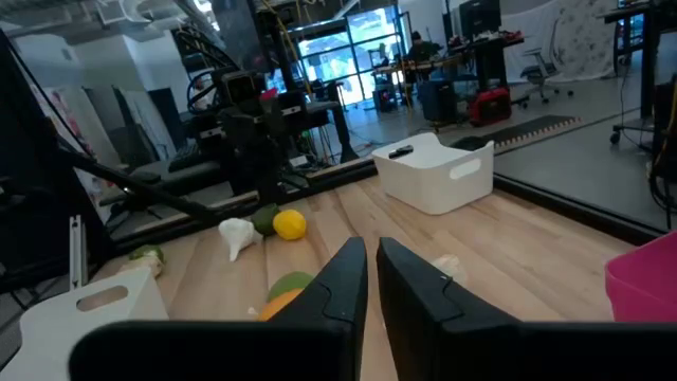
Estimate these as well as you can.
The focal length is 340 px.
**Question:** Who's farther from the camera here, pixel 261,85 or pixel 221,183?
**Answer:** Pixel 221,183

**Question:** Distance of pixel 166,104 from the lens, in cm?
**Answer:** ~435.8 cm

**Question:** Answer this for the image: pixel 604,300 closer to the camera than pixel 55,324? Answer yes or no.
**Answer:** Yes

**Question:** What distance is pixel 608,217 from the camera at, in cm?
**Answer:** ~38.1 cm

